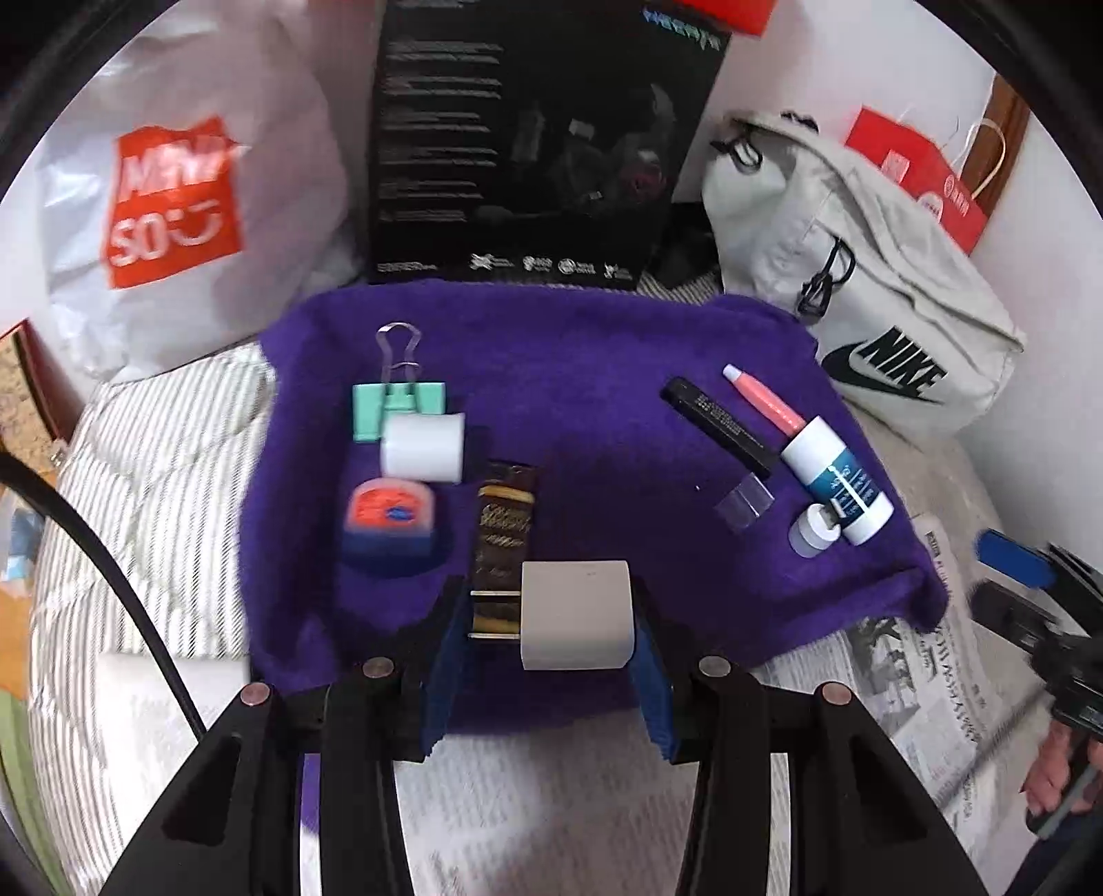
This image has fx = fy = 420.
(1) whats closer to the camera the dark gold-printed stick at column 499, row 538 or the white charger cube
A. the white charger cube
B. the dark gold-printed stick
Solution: A
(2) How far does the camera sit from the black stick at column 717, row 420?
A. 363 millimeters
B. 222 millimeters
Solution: B
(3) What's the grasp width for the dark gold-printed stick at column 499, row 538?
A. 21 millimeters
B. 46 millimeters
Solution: A
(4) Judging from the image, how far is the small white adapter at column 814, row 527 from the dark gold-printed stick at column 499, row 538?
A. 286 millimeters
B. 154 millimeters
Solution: B
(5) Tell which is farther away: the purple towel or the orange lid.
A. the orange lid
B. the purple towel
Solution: B
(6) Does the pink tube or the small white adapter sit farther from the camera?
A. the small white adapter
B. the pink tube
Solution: B
